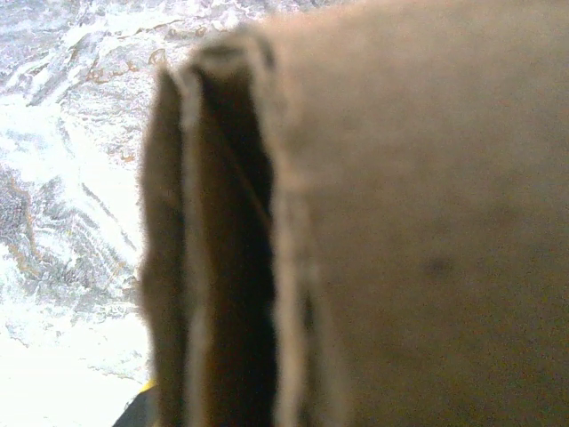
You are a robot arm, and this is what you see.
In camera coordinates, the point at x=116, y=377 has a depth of 17.5 centimetres.
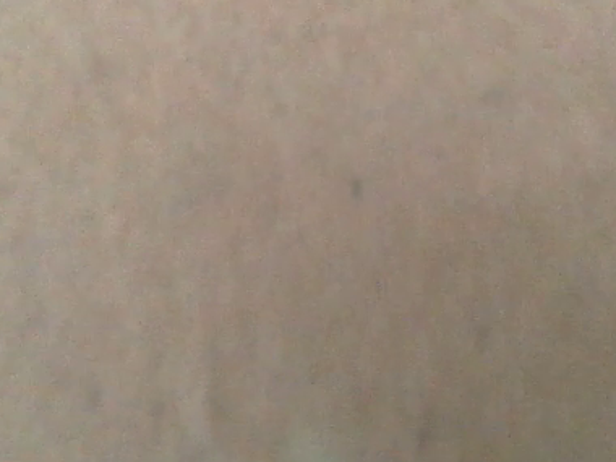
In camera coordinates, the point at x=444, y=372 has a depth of 4.5 centimetres.
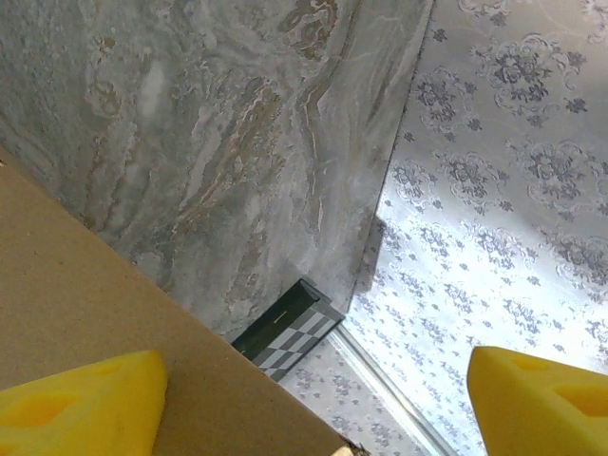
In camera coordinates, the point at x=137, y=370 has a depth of 8.0 centimetres.
